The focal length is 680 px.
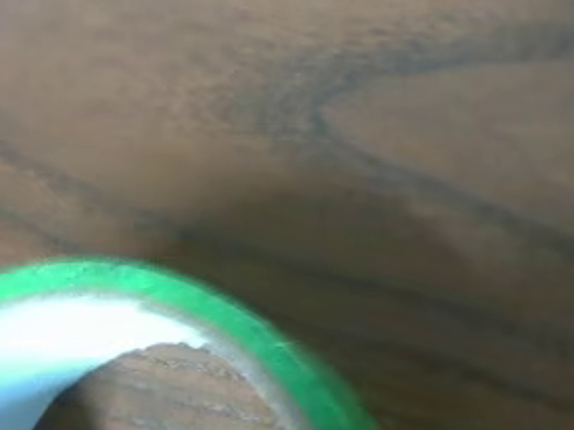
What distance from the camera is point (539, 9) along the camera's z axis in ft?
0.494

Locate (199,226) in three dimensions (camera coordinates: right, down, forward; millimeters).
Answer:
(-19, 3, 151)

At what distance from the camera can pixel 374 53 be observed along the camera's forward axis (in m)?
0.155

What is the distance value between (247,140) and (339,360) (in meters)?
0.053

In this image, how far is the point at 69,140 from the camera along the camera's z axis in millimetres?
163

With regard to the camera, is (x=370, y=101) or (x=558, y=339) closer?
(x=558, y=339)

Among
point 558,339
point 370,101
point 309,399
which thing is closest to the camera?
point 309,399

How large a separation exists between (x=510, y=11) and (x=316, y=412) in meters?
0.109

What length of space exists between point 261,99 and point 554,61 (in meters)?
0.066

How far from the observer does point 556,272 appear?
133 millimetres

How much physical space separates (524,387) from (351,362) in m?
0.035

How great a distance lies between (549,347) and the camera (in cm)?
13.0

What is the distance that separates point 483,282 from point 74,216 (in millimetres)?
91

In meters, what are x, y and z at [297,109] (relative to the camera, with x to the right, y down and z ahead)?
(0.003, -0.024, 0.155)

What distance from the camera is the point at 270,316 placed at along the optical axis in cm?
14.3

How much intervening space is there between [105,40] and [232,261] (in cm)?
6.4

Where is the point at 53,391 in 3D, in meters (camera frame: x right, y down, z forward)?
(-0.047, 0.036, 0.143)

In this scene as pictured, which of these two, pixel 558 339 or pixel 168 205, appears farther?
pixel 168 205

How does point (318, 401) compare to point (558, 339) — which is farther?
point (558, 339)

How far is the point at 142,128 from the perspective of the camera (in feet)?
0.526

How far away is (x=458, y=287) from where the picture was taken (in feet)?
0.448

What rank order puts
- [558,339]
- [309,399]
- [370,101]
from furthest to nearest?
[370,101], [558,339], [309,399]

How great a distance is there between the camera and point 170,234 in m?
0.152
